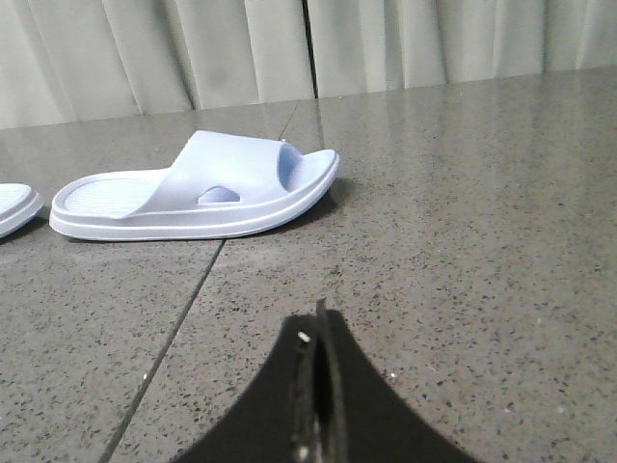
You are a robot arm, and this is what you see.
[request] In 3D, how far are the fingertips from the slipper at pixel <229, 185> in mm? No need to be exact. Just the number.
[reply] 245
